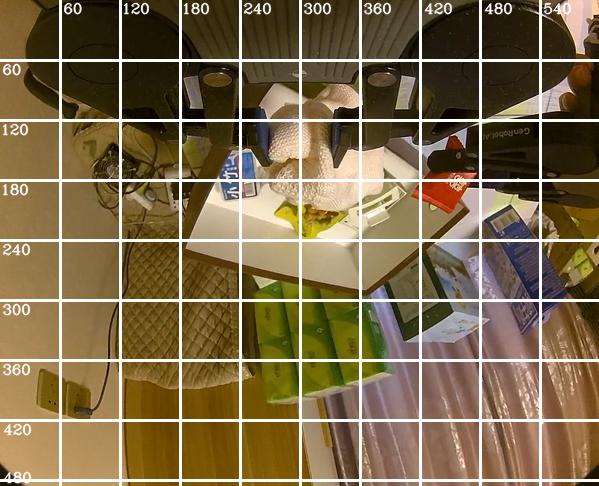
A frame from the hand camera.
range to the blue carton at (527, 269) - 45.8 centimetres.
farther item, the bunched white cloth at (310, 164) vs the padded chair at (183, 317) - The padded chair.
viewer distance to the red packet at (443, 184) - 20.8 centimetres.
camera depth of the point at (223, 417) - 53.3 centimetres.
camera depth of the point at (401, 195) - 43.7 centimetres.
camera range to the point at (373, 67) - 5.4 centimetres.
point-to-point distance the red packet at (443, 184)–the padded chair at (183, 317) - 67.1 centimetres.
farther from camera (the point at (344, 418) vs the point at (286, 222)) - The point at (344, 418).
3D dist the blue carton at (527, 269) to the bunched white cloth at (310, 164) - 60.9 centimetres.
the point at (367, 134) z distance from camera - 8.3 centimetres.
